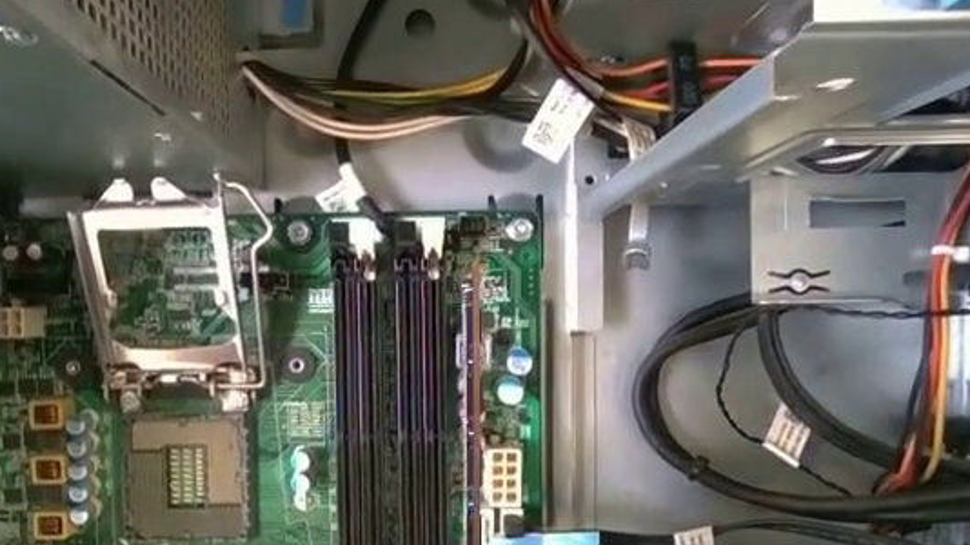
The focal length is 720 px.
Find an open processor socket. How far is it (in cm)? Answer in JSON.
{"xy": [178, 476], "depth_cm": 23.8}
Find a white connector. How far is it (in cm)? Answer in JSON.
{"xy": [500, 473], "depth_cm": 22.8}
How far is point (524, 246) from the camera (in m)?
0.23
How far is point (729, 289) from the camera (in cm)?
24.8
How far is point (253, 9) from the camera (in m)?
0.23
